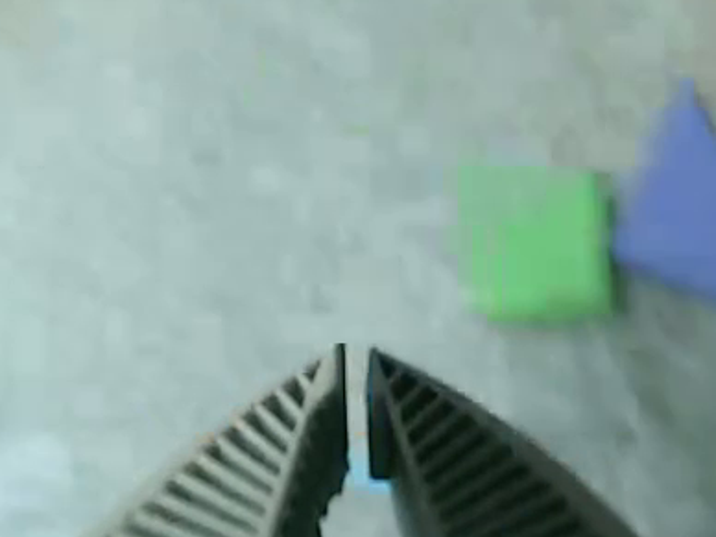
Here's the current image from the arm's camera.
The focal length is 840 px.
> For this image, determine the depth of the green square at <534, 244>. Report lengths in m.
0.21 m
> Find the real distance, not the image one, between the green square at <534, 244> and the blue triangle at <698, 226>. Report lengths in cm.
4 cm
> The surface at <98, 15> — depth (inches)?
13 in
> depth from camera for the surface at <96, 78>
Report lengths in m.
0.32 m
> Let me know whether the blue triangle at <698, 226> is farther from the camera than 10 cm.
Yes
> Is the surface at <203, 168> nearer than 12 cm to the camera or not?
No
